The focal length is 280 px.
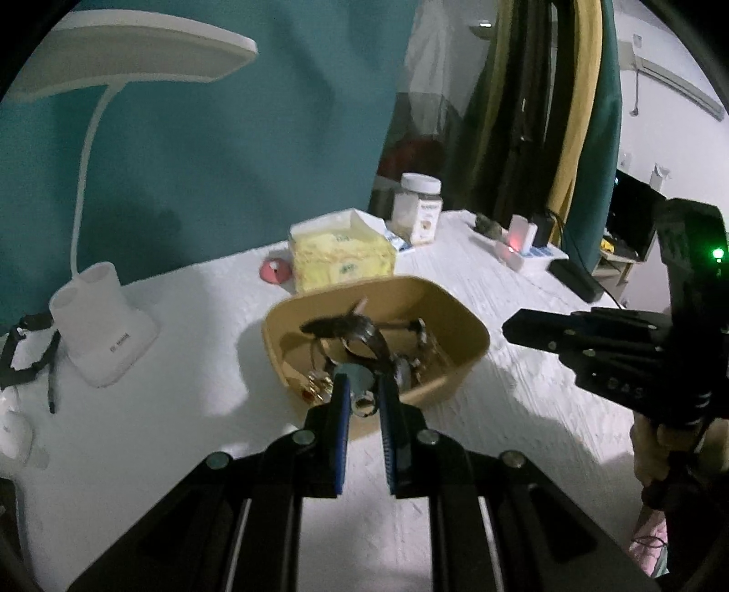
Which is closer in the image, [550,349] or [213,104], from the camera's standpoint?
[550,349]

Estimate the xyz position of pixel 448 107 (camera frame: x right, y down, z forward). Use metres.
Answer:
(0.424, -0.989, 1.055)

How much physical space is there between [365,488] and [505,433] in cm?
12.5

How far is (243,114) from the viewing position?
0.242m

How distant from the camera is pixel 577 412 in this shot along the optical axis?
211 millimetres

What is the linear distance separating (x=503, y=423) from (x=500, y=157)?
1121 mm

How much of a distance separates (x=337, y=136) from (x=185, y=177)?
20.6cm

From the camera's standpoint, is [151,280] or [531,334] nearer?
[531,334]

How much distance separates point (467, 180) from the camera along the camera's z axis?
116.1 centimetres

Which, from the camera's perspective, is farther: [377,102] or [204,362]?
[377,102]

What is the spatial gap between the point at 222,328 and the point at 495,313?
322 mm

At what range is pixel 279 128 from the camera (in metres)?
0.278

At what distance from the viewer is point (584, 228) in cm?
78.8

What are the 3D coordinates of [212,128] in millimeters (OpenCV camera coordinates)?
(-170, -207, 236)

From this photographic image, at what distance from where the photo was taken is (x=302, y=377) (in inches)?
8.73

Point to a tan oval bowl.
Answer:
(459, 359)

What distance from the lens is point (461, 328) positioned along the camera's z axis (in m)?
0.241

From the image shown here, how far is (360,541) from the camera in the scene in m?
0.128

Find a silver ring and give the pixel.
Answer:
[364, 402]
